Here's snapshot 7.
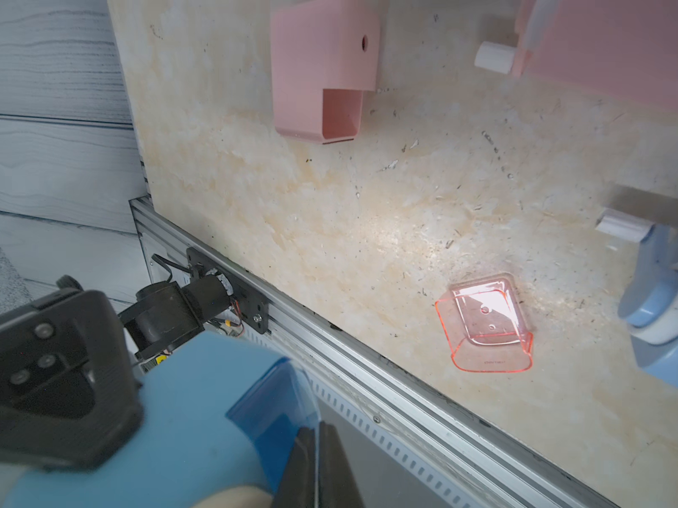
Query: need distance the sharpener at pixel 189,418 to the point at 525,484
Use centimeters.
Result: around 34.1 cm
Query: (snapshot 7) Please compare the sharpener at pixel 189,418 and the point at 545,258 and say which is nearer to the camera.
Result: the sharpener at pixel 189,418
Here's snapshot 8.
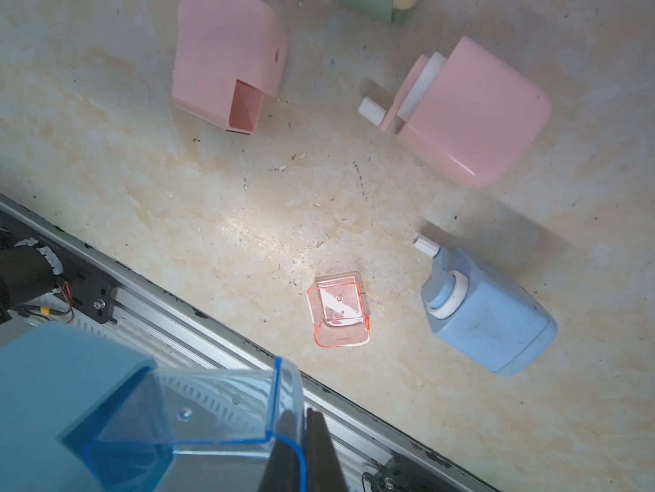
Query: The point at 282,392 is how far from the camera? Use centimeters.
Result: around 9.7 cm
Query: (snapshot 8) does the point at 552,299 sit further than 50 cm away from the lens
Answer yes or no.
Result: no
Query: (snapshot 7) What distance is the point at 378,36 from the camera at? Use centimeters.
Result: around 21.1 cm
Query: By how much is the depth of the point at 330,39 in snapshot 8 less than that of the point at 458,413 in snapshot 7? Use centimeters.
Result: 7.0 cm
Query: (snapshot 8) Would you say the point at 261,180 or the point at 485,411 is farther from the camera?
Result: the point at 485,411
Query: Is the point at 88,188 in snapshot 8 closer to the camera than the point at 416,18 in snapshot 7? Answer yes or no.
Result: no
